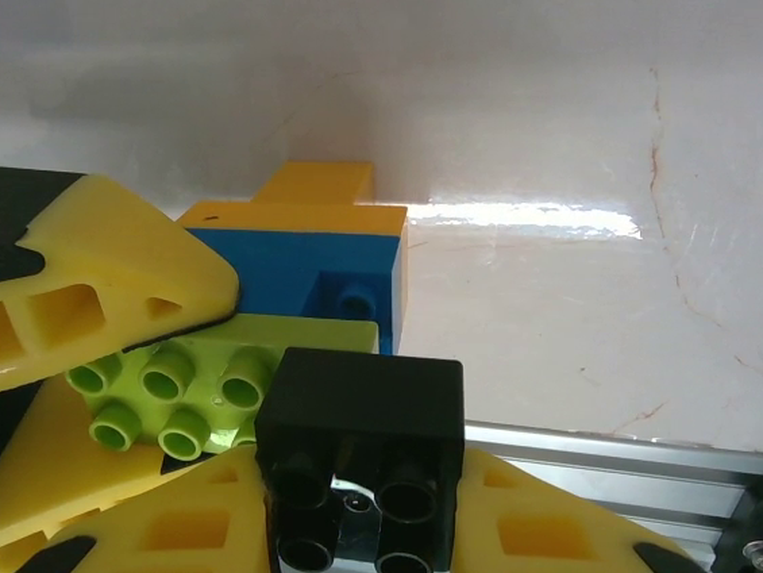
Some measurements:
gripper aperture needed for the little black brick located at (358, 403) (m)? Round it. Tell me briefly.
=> Edge to edge, the little black brick located at (358, 403) spans 0.03 metres.
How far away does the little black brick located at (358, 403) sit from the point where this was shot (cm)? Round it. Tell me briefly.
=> The camera sees the little black brick located at (358, 403) at a depth of 8 centimetres.
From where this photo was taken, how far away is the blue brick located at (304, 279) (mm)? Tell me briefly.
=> The camera sees the blue brick located at (304, 279) at a depth of 117 millimetres.
